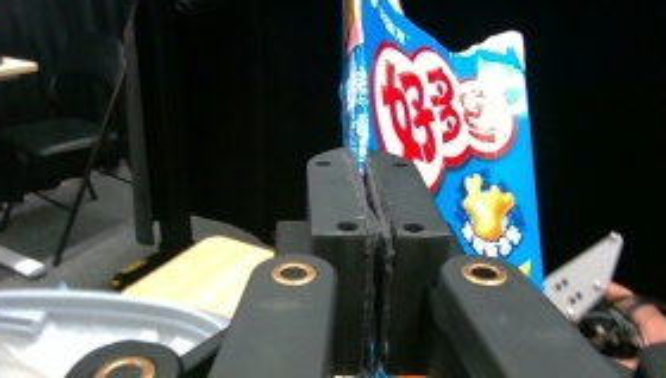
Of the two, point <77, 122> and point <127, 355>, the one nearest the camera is point <127, 355>.
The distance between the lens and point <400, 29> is 5.8 in.
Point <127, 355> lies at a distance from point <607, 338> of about 18.6 in.
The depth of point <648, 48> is 39.0 in.
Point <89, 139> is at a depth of 75.9 in.
